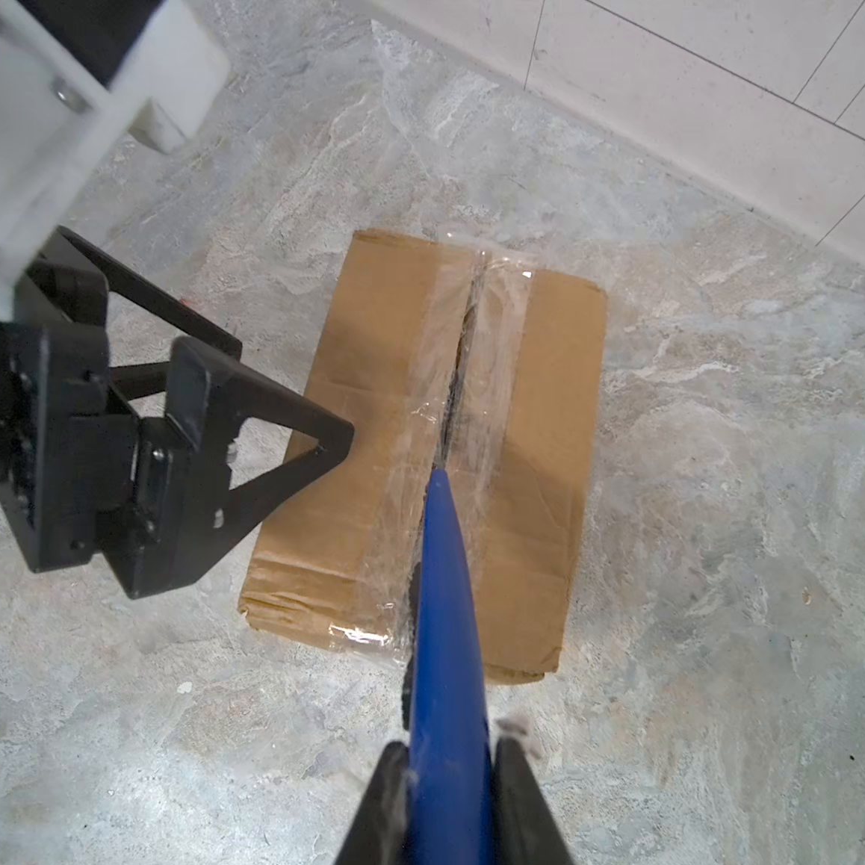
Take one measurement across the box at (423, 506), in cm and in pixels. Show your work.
True span ≈ 18.1 cm
Opposite edges: (393, 656), (476, 247)
Span in pixels = √((476 − 393)² + (656 − 247)²) = 417 px
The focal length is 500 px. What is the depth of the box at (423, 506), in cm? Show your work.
Depth = focal length × true span ÷ span in pixels = 500 × 18.1 ÷ 417 = 21.7 cm
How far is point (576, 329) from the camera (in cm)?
24.0
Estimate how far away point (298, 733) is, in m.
0.324
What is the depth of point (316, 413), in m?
0.173
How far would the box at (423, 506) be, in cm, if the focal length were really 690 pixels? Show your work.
Depth = focal length × true span ÷ span in pixels = 690 × 18.1 ÷ 417 = 29.9 cm
